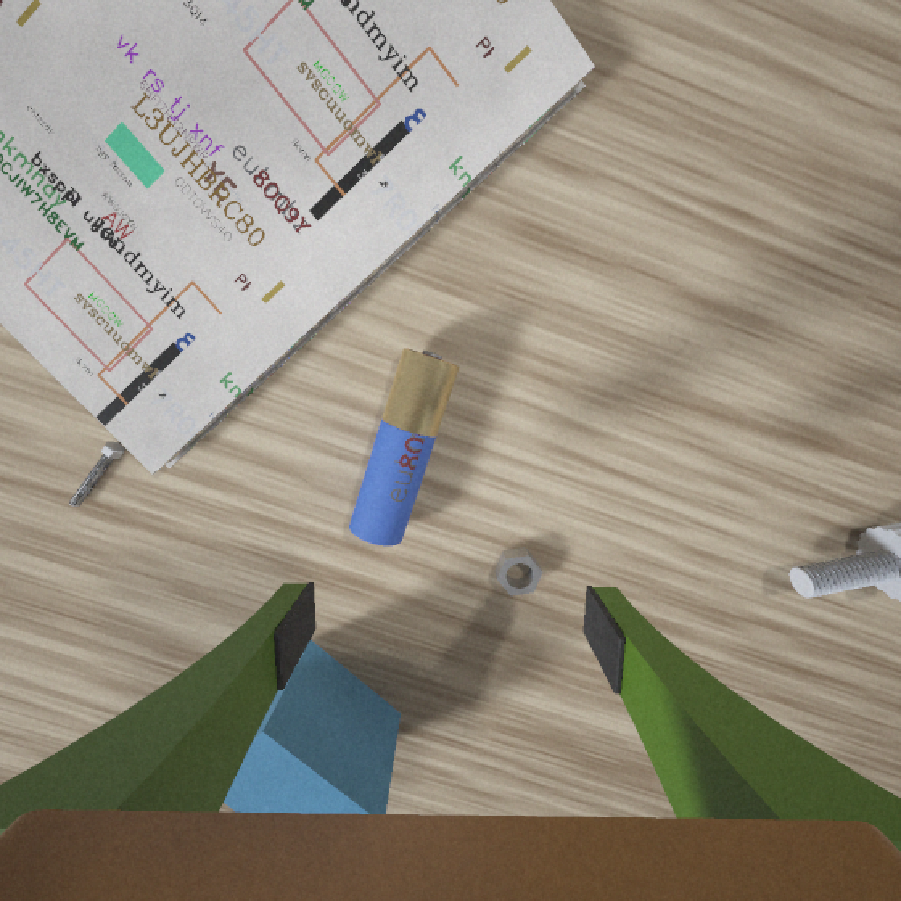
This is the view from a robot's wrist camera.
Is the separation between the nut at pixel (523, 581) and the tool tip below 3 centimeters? no
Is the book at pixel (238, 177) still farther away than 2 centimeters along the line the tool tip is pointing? yes
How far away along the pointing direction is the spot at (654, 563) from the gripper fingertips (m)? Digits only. 0.056
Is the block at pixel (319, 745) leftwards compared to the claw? yes
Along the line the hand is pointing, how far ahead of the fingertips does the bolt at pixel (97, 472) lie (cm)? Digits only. 5.1
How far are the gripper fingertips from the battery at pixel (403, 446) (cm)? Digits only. 5.5
